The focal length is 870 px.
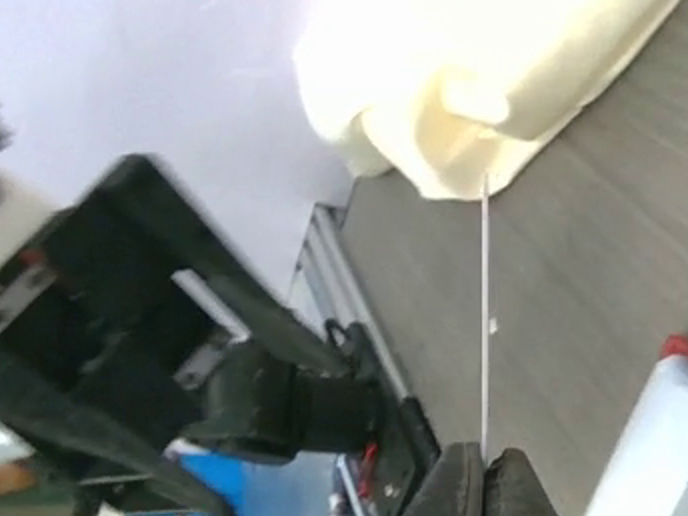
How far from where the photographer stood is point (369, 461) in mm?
680

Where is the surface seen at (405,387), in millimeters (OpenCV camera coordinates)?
(48, 100, 669)

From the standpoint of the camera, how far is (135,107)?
0.857 metres

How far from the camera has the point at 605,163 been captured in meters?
0.465

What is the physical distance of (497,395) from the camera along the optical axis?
0.532 m

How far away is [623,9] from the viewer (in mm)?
423

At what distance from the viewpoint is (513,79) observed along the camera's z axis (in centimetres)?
46.0

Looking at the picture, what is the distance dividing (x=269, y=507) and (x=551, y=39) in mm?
665

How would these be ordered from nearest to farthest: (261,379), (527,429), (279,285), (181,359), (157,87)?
1. (181,359)
2. (527,429)
3. (261,379)
4. (157,87)
5. (279,285)

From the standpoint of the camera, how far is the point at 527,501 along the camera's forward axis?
10.5 centimetres

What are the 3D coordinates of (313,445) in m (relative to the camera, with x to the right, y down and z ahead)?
(-0.022, 0.143, 0.666)

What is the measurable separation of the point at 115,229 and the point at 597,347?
0.787ft

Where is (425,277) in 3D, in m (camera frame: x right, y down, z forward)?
(0.064, 0.015, 0.669)

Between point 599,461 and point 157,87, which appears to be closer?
point 599,461

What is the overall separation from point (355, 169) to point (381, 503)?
0.291m

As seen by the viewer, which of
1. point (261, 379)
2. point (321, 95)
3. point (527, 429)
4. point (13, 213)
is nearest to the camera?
point (13, 213)

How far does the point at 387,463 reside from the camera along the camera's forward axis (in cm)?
65.8

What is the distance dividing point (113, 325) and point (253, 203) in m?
0.560

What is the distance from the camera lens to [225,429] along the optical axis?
62.1 centimetres

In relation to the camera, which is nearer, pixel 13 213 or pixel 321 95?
pixel 13 213

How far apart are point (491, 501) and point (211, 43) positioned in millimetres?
778

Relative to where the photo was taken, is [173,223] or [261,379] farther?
[261,379]

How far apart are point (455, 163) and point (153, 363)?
0.262 metres
